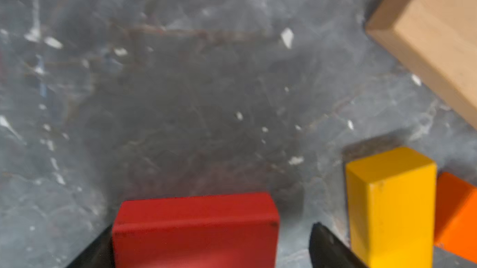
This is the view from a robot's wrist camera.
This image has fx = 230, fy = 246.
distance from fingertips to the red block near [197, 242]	17 millimeters.
